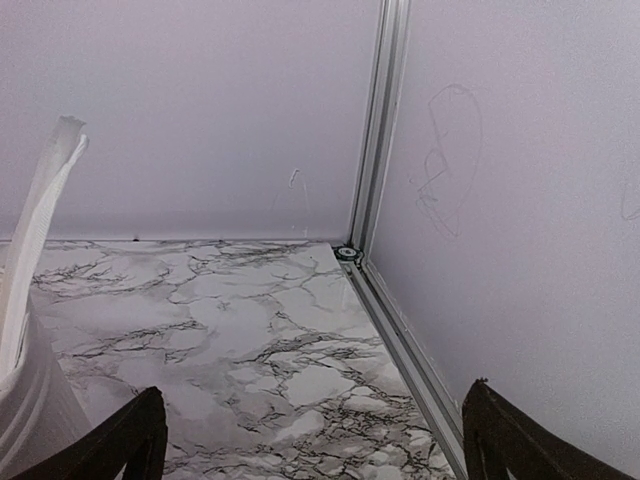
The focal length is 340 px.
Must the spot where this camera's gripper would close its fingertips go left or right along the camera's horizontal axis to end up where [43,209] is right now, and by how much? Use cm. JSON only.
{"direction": "left", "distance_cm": 8.3}

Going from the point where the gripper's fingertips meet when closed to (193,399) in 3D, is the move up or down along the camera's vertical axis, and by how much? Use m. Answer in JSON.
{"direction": "down", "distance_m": 0.073}

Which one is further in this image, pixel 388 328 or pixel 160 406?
pixel 388 328

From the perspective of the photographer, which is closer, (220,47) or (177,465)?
(177,465)

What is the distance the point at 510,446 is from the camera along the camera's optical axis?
0.065 metres

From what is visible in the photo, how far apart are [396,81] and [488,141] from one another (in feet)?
0.667

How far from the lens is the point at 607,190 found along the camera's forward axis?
160 millimetres

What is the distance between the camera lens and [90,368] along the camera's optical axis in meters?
0.238

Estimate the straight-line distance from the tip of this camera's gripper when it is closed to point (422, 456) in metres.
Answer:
0.174

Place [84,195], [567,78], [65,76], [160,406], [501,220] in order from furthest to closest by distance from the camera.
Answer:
[84,195], [65,76], [501,220], [567,78], [160,406]

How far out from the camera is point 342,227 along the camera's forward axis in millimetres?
547

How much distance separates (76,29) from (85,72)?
65 millimetres

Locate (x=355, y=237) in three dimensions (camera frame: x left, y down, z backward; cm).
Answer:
(-6.8, 0.0, -53.8)

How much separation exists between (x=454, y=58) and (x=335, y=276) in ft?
0.950

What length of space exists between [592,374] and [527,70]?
0.230 meters

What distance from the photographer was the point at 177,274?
1.272 feet

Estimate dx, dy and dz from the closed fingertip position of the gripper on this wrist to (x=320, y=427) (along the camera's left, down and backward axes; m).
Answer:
(-0.005, 0.088, -0.134)

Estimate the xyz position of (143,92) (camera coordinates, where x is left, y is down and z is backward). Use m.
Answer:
(0.224, -0.193, -0.396)

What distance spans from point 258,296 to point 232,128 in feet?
0.757

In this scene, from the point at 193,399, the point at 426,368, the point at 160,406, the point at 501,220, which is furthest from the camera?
the point at 426,368

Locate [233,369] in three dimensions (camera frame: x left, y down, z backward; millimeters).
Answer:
(66, 111, -270)

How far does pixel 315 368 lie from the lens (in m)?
0.283

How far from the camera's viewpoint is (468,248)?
1.007ft

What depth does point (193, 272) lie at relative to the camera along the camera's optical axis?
1.292ft

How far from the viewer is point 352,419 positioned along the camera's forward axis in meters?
0.237

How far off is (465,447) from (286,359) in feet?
0.712

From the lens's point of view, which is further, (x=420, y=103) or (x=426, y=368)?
(x=420, y=103)
